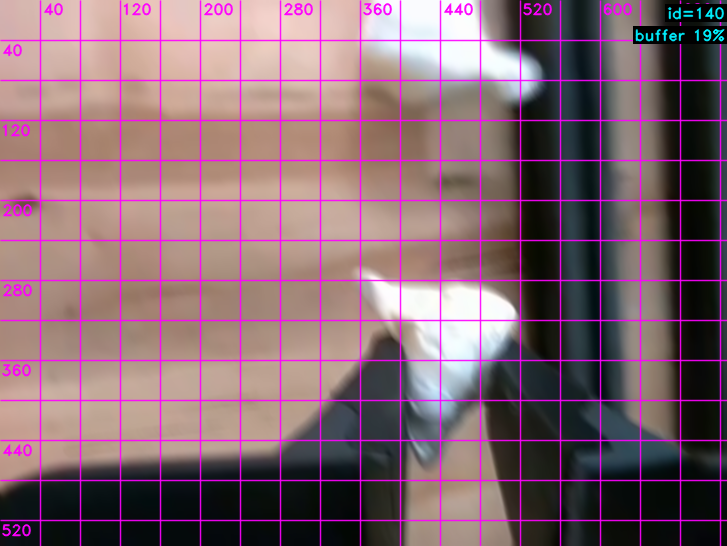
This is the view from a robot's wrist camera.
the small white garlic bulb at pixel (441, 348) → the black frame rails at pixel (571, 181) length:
64 mm.
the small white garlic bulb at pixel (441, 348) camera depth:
99 mm.
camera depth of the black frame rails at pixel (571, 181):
128 mm.
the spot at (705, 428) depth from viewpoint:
147 mm.
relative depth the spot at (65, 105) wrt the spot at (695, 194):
-28 mm.
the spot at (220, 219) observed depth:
125 mm.
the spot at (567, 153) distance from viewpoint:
128 mm.
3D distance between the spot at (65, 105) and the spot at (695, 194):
175 mm.
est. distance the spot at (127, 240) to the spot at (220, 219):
21 mm.
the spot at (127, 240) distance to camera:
121 mm.
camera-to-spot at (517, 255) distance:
142 mm.
